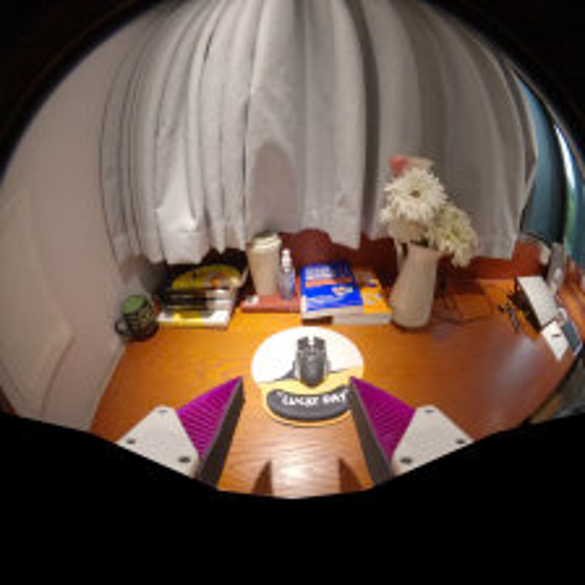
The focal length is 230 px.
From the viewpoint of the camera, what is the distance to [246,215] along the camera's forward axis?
1.531 feet

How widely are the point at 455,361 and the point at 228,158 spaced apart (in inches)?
26.12

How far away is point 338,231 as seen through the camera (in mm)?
491

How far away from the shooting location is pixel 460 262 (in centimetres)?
34.3

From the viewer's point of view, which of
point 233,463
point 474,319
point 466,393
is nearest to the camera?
point 233,463

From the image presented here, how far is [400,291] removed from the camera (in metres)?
0.51

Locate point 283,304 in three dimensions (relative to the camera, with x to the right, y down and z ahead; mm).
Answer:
(-25, 32, 588)

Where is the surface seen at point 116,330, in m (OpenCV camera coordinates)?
(-0.467, 0.102, 0.460)

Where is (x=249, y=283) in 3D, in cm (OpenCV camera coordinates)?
(-12.9, -2.5, 67.0)

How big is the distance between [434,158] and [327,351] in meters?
0.61

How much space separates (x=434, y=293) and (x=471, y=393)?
0.37 meters

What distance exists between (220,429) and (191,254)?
407 mm

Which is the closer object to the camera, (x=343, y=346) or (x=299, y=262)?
(x=343, y=346)

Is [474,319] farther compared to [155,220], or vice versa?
[474,319]

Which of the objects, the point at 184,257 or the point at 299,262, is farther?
the point at 299,262

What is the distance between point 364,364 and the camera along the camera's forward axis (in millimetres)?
449

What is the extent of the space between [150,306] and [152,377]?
0.617 feet

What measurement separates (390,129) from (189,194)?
453 millimetres

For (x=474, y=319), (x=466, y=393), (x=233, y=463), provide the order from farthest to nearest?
(x=474, y=319), (x=466, y=393), (x=233, y=463)

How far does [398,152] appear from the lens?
1.312 ft

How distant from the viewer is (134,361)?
453mm

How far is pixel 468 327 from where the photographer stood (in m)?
0.50

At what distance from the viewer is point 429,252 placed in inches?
16.20
